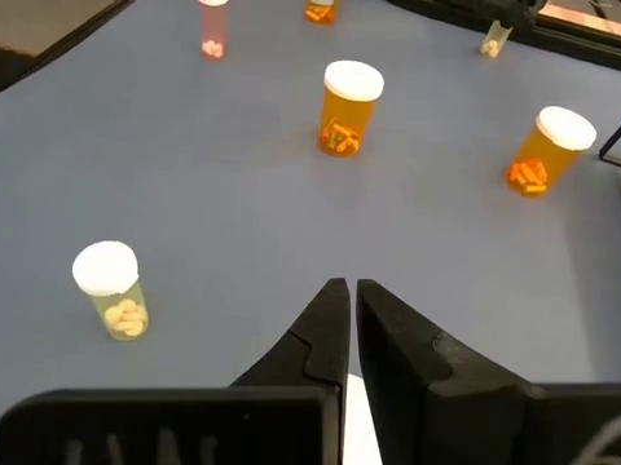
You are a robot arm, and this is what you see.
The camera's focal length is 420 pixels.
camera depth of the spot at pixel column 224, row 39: 42 cm
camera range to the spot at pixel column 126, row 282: 19 cm
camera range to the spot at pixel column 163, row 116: 35 cm
